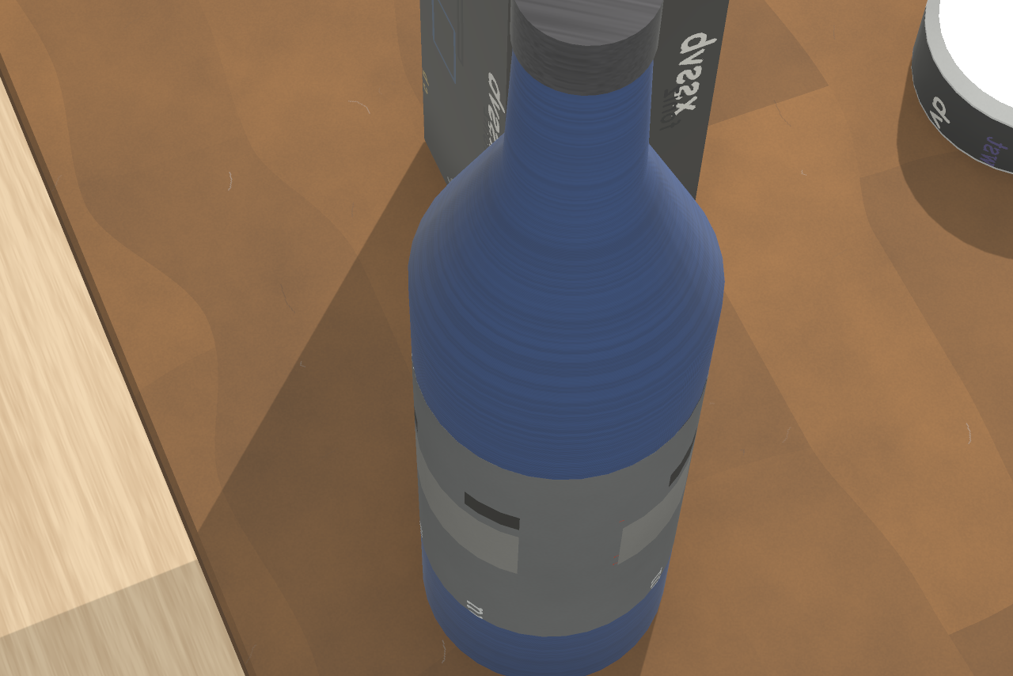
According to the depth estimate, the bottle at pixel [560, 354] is 51.1 centimeters from the camera.
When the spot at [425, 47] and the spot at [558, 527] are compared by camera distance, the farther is the spot at [425, 47].
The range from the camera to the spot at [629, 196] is 48.8 centimeters.
